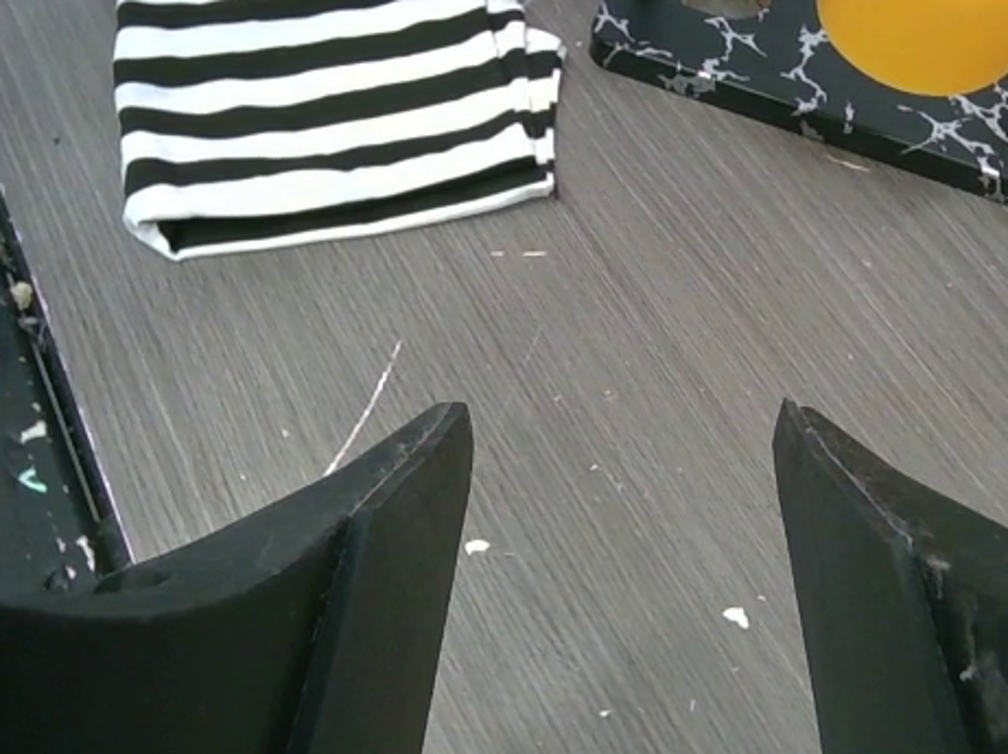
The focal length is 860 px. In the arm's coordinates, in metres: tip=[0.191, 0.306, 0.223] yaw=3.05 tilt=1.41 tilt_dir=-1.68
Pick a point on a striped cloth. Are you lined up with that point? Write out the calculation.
Striped cloth: pixel (335, 71)
Going straight down, the gripper lands at: (563, 643)
Gap right in the image ≈ -0.127 m
Gap up in the image ≈ 0.268 m
Image right, in the arm's axes = (cos(yaw), sin(yaw)) = (cos(3.05), sin(3.05)) = (-0.996, 0.091)
Image up, in the arm's axes = (-sin(yaw), cos(yaw)) = (-0.091, -0.996)
Move = gap right × image right + gap up × image up = -0.127 × (-0.996, 0.091) + 0.268 × (-0.091, -0.996) = (0.102, -0.278) m
Target = tip + move = (0.191, 0.306) + (0.102, -0.278) = (0.293, 0.028) m
Distance to move = √(0.102² + (-0.278)²) = 0.296 m
Lined up (within 0.02 m)? 0.296 ≥ 0.02, so no
